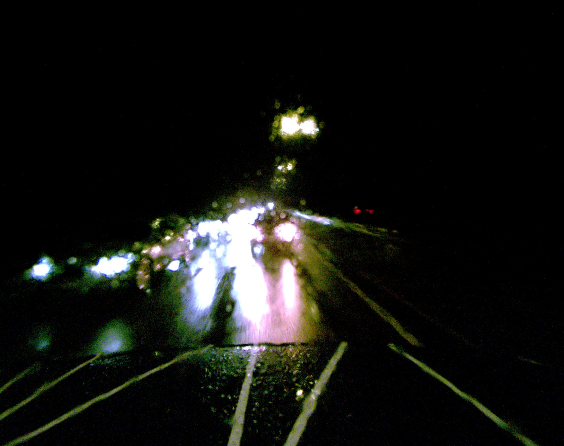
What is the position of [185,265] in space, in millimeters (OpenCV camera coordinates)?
(-2822, 1243, 7473)

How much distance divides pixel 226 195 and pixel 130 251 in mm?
74842

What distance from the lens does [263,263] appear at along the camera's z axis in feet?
27.8

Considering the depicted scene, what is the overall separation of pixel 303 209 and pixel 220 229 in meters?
15.3

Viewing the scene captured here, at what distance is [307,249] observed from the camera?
1005 cm

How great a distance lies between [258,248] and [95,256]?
518 cm

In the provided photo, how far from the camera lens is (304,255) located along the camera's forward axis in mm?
9026

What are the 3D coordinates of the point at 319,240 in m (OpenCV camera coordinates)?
(1.72, 0.81, 12.20)

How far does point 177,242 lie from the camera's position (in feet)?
22.7

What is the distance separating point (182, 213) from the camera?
42156 mm

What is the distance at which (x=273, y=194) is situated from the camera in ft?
30.2

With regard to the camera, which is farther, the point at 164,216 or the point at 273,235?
the point at 164,216

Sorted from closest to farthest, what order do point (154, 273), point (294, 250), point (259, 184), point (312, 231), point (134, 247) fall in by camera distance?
point (134, 247), point (154, 273), point (259, 184), point (294, 250), point (312, 231)

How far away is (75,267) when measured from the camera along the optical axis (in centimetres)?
420

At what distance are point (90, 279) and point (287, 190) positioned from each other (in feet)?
180

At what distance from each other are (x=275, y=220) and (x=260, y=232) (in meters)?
0.84

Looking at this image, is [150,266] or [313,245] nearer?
[150,266]

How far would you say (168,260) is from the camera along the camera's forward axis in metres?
6.24

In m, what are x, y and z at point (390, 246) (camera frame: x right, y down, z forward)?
(3.11, 0.65, 7.93)

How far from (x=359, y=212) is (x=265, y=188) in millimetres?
23488

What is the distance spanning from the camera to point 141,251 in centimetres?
507

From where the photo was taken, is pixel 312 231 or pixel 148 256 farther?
pixel 312 231

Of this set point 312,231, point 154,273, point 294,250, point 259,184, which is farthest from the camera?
point 312,231
